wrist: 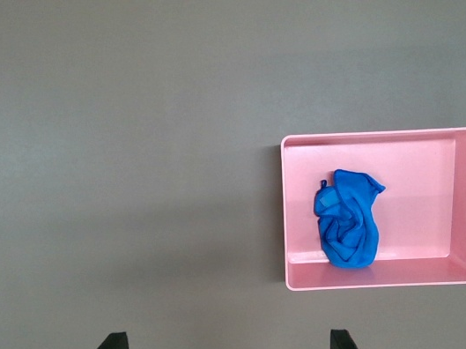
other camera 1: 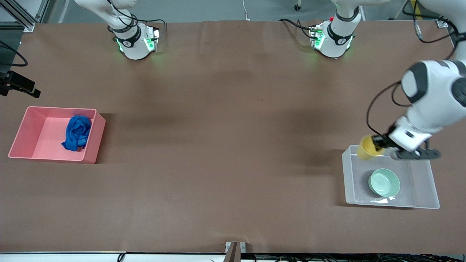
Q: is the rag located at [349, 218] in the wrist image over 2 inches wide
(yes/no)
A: yes
